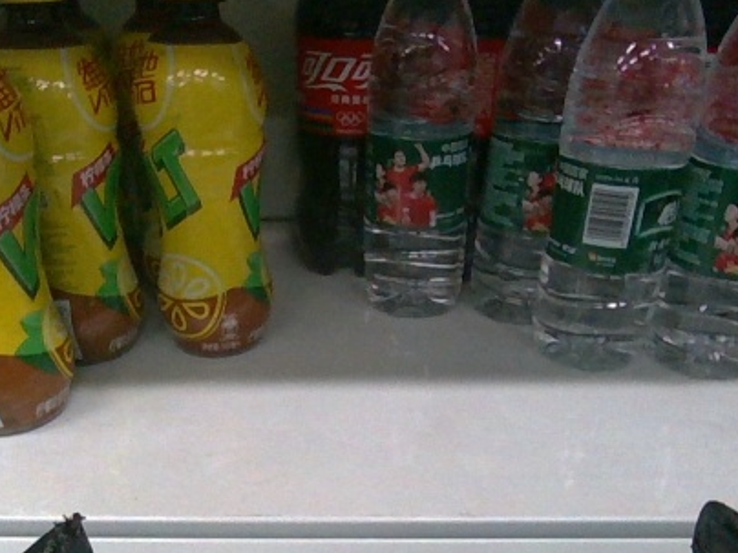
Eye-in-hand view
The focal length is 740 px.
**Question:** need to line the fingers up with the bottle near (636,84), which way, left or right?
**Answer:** right

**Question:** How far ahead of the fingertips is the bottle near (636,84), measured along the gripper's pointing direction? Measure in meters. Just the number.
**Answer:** 0.297

